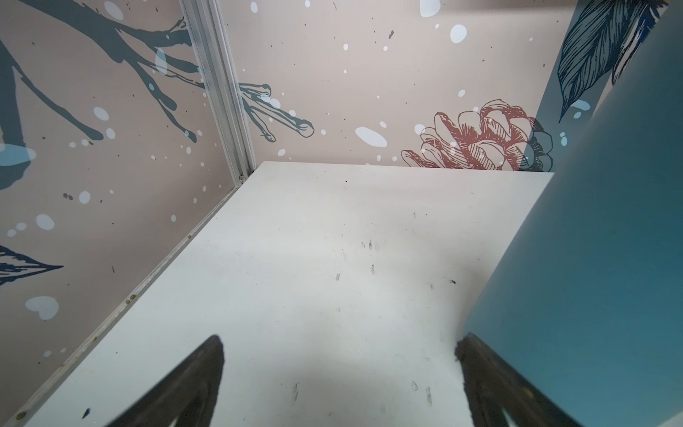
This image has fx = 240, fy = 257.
In this photo, of pixel 297,292 and pixel 560,143, the one closer to the camera is pixel 297,292.
In this photo, of pixel 561,306 and pixel 295,176, the more distant one is pixel 295,176.
Of pixel 225,125 and pixel 291,250, nearest the camera position is pixel 291,250.
